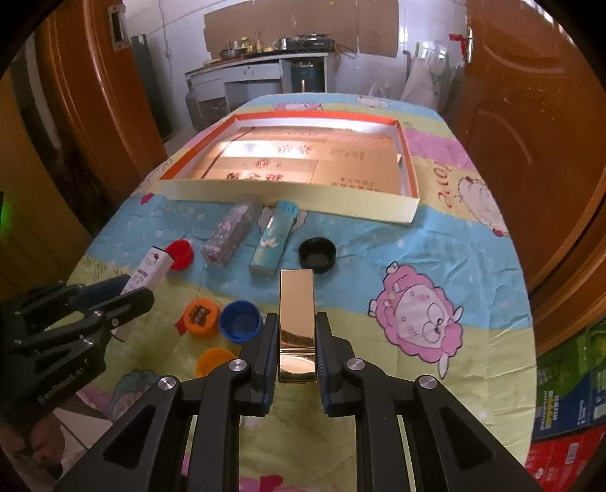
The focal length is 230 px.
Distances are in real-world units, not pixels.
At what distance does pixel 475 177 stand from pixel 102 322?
17.70 inches

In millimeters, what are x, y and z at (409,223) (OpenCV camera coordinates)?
(106, -34, 206)

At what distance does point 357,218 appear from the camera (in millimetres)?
220

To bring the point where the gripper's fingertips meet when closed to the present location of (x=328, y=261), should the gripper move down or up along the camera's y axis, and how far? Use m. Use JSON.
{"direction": "up", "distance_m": 0.035}

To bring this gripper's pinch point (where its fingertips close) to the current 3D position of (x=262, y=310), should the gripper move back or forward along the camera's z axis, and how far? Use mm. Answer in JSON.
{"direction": "forward", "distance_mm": 40}

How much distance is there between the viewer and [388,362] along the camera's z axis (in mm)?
137

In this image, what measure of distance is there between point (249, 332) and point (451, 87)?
70.03 inches

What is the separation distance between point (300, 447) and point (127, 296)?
0.479 ft

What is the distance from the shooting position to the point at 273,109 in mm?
475

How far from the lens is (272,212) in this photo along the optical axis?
9.16 inches

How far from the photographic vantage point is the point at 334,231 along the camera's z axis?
0.209 meters

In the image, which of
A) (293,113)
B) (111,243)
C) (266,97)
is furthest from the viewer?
(266,97)

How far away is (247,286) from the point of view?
184mm

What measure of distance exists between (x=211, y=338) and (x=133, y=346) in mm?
79

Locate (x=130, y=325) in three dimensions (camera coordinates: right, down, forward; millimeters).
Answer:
(-123, 48, 134)

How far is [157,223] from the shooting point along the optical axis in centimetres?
24.4

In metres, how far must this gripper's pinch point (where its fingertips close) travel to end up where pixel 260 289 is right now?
0.061

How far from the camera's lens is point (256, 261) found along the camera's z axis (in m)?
0.185

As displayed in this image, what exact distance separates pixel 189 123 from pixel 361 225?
2965 mm

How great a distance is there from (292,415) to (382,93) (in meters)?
1.449

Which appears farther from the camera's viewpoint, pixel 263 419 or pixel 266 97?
pixel 266 97

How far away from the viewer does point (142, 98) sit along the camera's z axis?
0.258 meters

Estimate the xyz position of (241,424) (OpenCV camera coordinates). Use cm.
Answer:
(-3.7, 10.6, 12.0)

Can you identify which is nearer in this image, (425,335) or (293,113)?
(425,335)

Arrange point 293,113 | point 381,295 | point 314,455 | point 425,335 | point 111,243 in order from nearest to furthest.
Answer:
1. point 314,455
2. point 425,335
3. point 381,295
4. point 111,243
5. point 293,113

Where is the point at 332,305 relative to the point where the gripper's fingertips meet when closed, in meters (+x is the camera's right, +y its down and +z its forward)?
(0.023, -0.003, 0.038)

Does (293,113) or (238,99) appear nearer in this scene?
(293,113)
